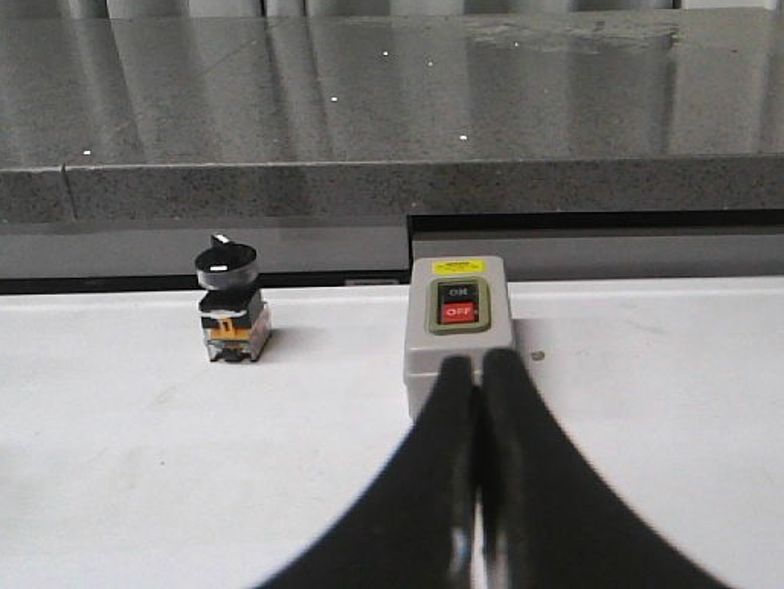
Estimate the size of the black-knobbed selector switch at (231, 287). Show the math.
True span ≈ 7.7 cm
Endpoints: (226, 237), (239, 361)
Apparent span = sqrt((239 - 226)^2 + (361 - 237)^2) = 125 px
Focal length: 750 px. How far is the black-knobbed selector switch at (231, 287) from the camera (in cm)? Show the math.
Distance = focal length * true span / apparent span = 750 * 7.7 / 125 = 46.2 cm
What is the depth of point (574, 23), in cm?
96.8
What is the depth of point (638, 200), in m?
0.503
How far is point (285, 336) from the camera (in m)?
0.477
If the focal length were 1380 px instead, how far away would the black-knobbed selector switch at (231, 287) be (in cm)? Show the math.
Distance = focal length * true span / apparent span = 1380 * 7.7 / 125 = 85.0 cm
